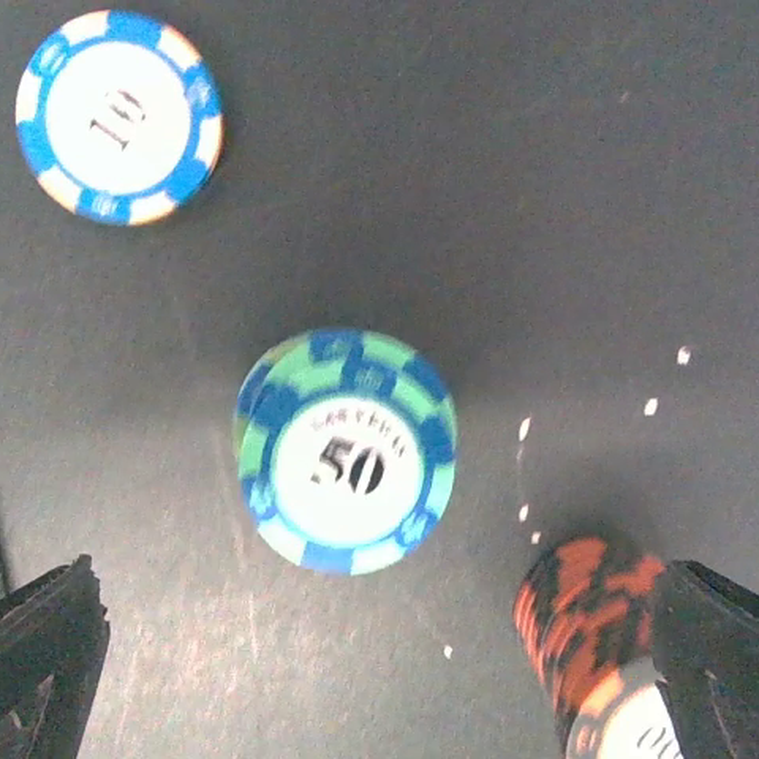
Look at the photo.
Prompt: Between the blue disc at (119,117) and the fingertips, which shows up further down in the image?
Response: the fingertips

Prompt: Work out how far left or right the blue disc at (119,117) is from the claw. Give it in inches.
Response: left: 2.0 inches

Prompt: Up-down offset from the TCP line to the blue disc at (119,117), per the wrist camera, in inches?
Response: up: 2.6 inches

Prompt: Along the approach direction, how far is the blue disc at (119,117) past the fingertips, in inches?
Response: 2.4 inches

